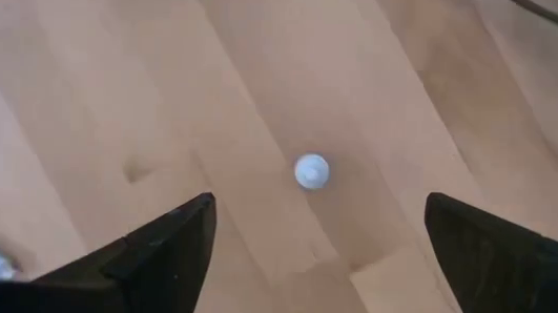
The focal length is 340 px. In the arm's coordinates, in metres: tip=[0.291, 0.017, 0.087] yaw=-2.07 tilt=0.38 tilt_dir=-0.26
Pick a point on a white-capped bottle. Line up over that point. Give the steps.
White-capped bottle: at (311, 171)
Where the gripper would land: (321, 190)
Error right in the picture ≈ -0.004 m
Error up in the picture ≈ 0.012 m
Picture right, in the arm's axes = (cos(yaw), sin(yaw)) = (cos(-2.07), sin(-2.07)) = (-0.479, -0.878)
Picture up, in the arm's axes = (-sin(yaw), cos(yaw)) = (0.878, -0.479)
Move = error right * picture right + error up * picture up = -0.004 * (-0.479, -0.878) + 0.012 * (0.878, -0.479) = (0.012, -0.002) m
New position = tip + move = (0.291, 0.017) + (0.012, -0.002) = (0.303, 0.015) m
Distance to move = sqrt(0.012^2 + (-0.002)^2) = 0.012 m
Already lined up (within 0.02 m)? 0.012 < 0.02, so yes
